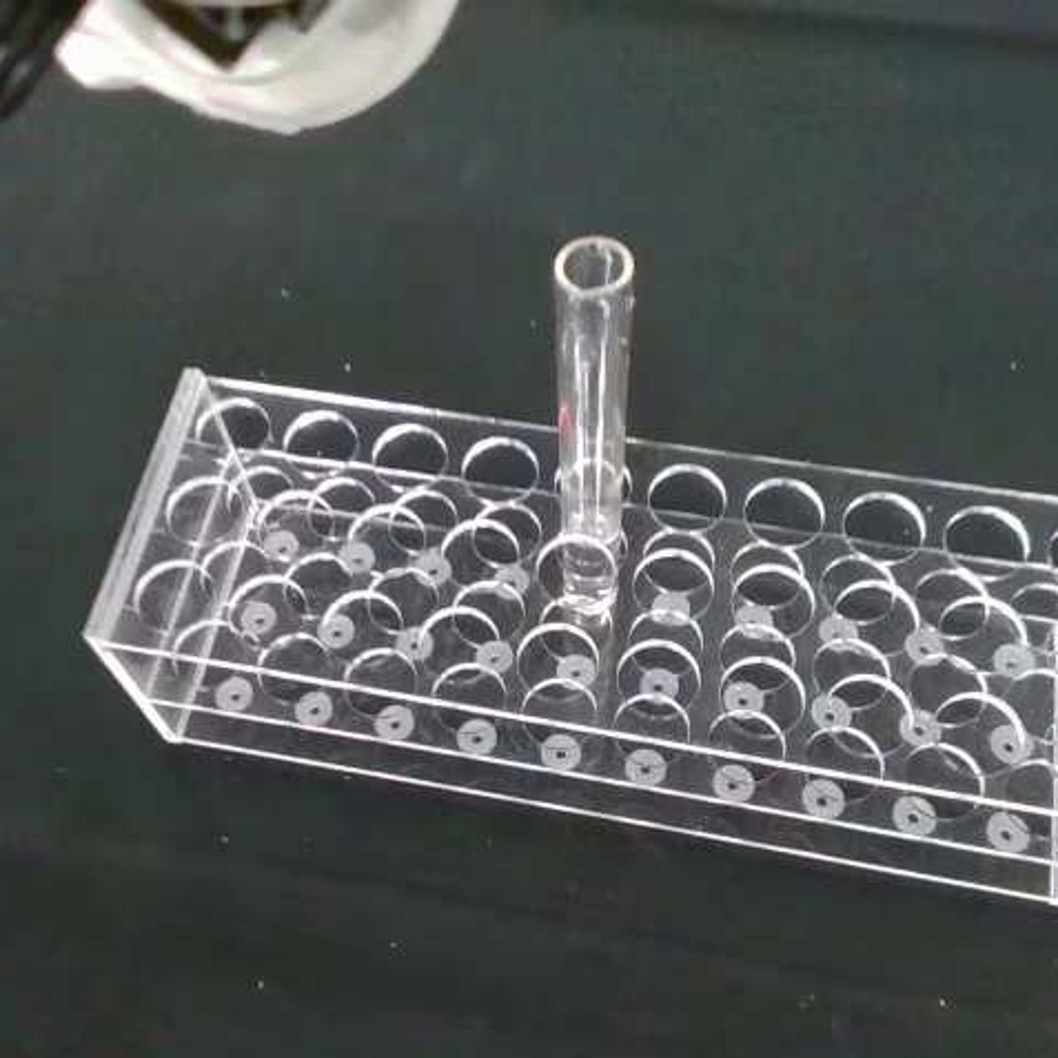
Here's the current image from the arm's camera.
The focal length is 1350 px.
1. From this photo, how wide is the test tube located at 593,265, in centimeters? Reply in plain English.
The width of the test tube located at 593,265 is 1.5 cm.
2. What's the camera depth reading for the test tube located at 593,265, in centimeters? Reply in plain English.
From the lens, the test tube located at 593,265 is about 28.0 cm away.
